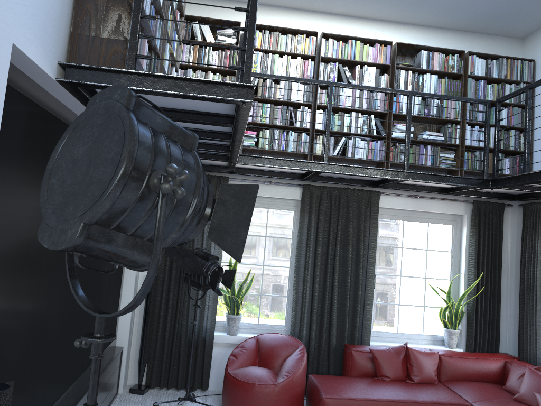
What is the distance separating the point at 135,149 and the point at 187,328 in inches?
181

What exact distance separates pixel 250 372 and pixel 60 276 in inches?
90.9

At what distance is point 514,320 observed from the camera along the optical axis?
5665 millimetres

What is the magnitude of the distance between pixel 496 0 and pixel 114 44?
4.49 m

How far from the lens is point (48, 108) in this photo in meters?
2.47

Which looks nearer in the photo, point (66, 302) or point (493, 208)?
point (66, 302)

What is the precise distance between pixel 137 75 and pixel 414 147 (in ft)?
12.9

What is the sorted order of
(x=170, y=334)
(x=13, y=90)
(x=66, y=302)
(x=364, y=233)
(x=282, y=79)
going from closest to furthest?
(x=13, y=90) < (x=66, y=302) < (x=282, y=79) < (x=170, y=334) < (x=364, y=233)

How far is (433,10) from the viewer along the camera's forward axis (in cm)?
548

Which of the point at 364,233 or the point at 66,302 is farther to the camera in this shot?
the point at 364,233

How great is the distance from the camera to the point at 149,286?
3.15 ft

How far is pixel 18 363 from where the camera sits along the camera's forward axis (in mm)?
2409

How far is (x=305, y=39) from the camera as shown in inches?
214

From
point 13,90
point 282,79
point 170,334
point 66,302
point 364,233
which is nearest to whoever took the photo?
point 13,90

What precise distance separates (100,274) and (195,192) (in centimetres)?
322

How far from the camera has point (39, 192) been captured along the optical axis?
8.09 ft

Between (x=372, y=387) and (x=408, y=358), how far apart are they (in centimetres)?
59

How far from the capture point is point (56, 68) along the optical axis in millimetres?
2235

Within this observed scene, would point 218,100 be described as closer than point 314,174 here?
Yes

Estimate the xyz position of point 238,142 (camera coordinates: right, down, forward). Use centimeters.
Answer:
(-24, -30, 345)

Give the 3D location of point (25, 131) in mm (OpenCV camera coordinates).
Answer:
(-1165, -248, 2222)

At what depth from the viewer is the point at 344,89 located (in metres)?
5.44

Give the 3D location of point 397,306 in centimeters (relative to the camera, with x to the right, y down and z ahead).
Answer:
(154, 149, 568)
